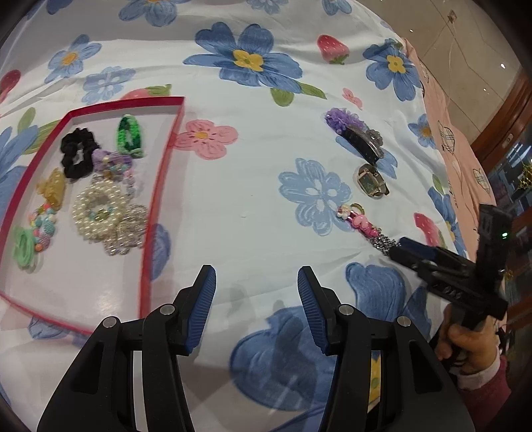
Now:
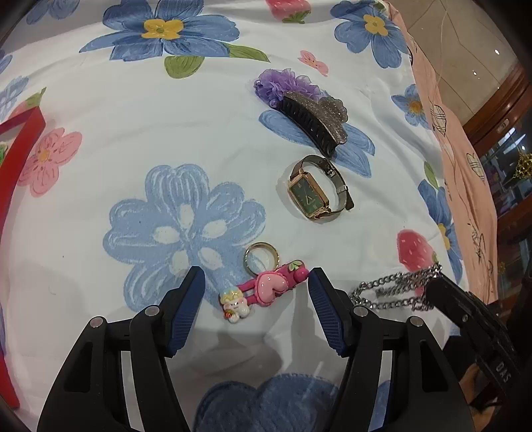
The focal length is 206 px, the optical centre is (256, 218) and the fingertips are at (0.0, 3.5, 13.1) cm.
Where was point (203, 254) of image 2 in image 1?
[330, 203]
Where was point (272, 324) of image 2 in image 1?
[366, 240]
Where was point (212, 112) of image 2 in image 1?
[312, 133]
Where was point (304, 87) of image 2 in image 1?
[356, 122]
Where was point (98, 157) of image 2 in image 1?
[257, 145]
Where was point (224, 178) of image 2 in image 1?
[331, 170]
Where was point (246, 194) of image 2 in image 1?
[341, 179]
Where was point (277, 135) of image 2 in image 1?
[348, 151]
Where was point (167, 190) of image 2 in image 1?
[307, 171]
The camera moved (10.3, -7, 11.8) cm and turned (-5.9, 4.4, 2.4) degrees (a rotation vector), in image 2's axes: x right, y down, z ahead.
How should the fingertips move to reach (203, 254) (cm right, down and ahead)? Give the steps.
Match in image 1: (330, 203)
Lens distortion: small
With the camera's turn undone = (330, 203) rotated by (5.9, -4.4, -2.4) degrees = (312, 179)
Parallax in x = 312 - 203 = 109 px
Pixels from centre = 312 - 256 = 56 px
Depth = (focal length × move right - pixels from centre × move ahead) / parallax = (206 × 10.3 - 56 × 11.8) / 109 = (2121.8 - 660.8) / 109 = 1461 / 109 = 13.4 cm
Right of the camera = (x - centre x) × depth / focal length = (203 - 256) × 13.4 / 206 = -3.4 cm
Down from the camera = (y - centre y) × depth / focal length = (254 - 218) × 13.4 / 206 = 2.3 cm
Offset = (right, down, depth) - fingertips = (-3.4, 2.3, 13.4) - (0.0, 3.5, 13.1) = (-3.4, -1.2, 0.3) cm
Between the fingers? maybe
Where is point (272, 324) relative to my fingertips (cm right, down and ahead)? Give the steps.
Match in image 1: (366, 240)
Lens distortion: noticeable, but triangulation still works here
With the camera's turn undone = (366, 240) rotated by (5.9, -4.4, -2.4) degrees = (346, 214)
Parallax in y = 214 - 324 = -110 px
Pixels from centre = 214 - 218 = -4 px
Depth = (focal length × move down - pixels from centre × move ahead) / parallax = (206 × (-7) - (-4) × 11.8) / (-110) = (-1442 - (-47.2)) / (-110) = -1394.8 / (-110) = 12.7 cm
Right of the camera ≈ 1.1 cm
Down from the camera ≈ 7.2 cm
Offset = (right, down, depth) - fingertips = (1.1, 7.2, 12.7) - (0.0, 3.5, 13.1) = (1.1, 3.7, -0.4) cm
Between the fingers? no
